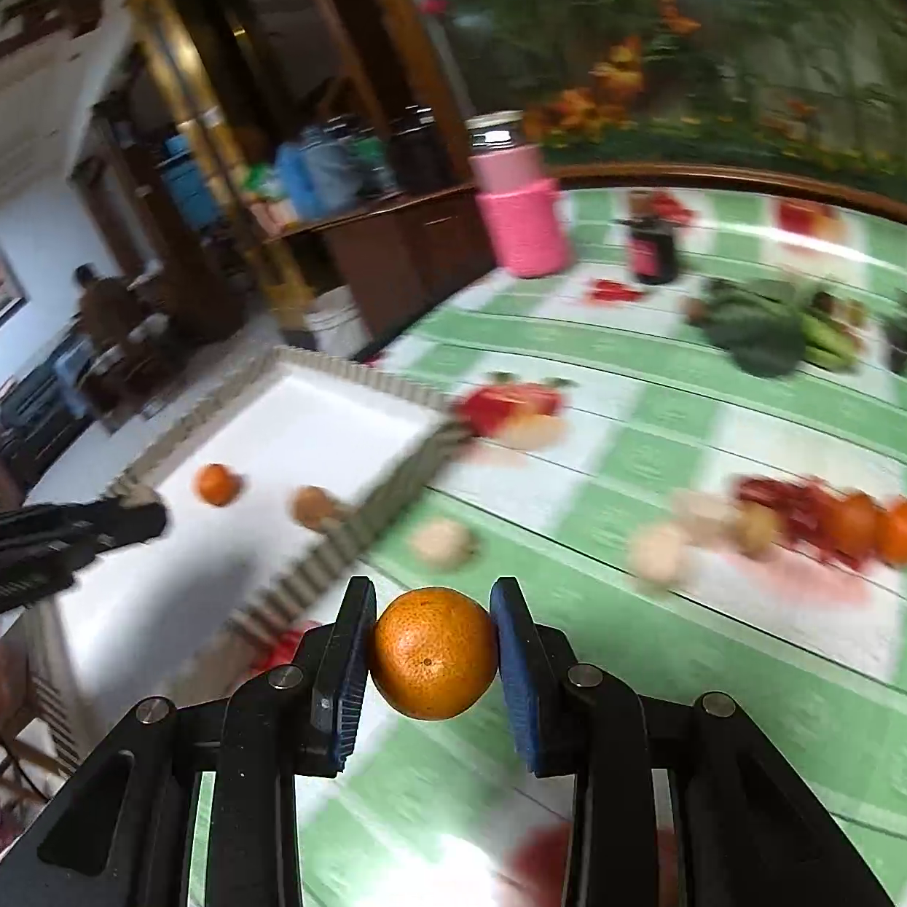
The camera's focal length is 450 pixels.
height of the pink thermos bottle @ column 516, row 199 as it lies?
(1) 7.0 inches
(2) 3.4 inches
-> (1) 7.0 inches
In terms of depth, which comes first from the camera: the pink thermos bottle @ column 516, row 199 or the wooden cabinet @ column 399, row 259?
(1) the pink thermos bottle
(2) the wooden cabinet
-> (1) the pink thermos bottle
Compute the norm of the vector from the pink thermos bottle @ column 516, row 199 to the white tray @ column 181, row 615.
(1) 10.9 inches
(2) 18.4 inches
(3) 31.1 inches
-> (2) 18.4 inches
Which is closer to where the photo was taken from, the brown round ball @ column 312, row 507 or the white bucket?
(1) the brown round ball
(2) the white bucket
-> (1) the brown round ball
